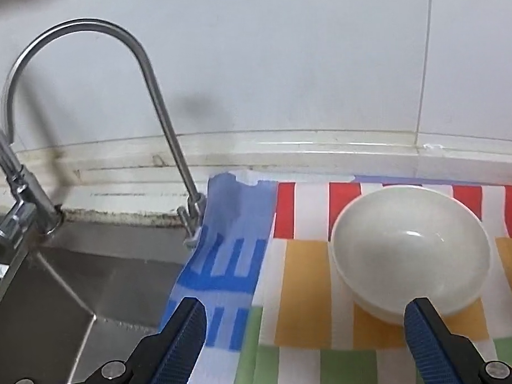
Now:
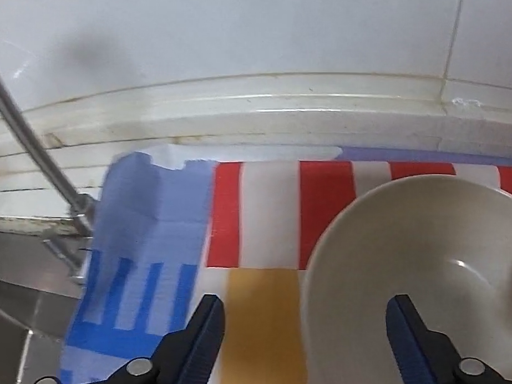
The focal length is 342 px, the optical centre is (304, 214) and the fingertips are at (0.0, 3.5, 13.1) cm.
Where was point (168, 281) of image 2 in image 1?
[248, 249]
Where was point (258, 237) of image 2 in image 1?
[305, 224]
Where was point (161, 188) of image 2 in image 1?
[242, 195]
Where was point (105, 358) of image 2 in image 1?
[203, 292]
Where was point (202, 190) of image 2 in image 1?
[269, 197]
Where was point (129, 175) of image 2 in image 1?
[223, 186]
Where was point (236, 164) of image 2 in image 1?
[291, 183]
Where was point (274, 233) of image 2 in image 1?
[315, 223]
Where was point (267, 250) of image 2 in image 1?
[311, 231]
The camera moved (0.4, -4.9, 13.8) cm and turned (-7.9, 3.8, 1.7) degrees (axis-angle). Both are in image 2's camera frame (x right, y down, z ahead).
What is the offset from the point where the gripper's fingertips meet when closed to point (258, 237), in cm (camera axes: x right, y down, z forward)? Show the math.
Match in image 1: (305, 224)
Lens distortion: small
Corrected for the turn = (305, 224) rotated by (7.9, -3.8, -1.7) degrees = (282, 177)
Disparity in y = 177 - 237 = -60 px
Pixels from centre = 177 - 214 = -37 px
Depth = (focal length × move down - pixels from centre × move ahead) / disparity = (342 × (-4.9) - (-37) × 13.8) / (-60) = (-1675.8 - (-510.6)) / (-60) = -1165.2 / (-60) = 19.4 cm
Right of the camera = (x - centre x) × depth / focal length = (258 - 304) × 19.4 / 342 = -2.6 cm
Down from the camera = (y - centre y) × depth / focal length = (237 - 214) × 19.4 / 342 = 1.3 cm
From the fingertips = (right, down, depth) - fingertips = (-2.6, 1.3, 19.4) - (0.0, 3.5, 13.1) = (-2.6, -2.2, 6.3) cm
Between the fingers? no
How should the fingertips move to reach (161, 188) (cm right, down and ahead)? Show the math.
Match in image 1: (242, 195)
Lens distortion: too large to triangulate
Estimated depth ≈ 21.4 cm
Right of the camera ≈ -9.6 cm
Down from the camera ≈ -1.8 cm
From the fingertips = (right, down, depth) - fingertips = (-9.6, -1.8, 21.4) - (0.0, 3.5, 13.1) = (-9.6, -5.3, 8.3) cm
Between the fingers? no
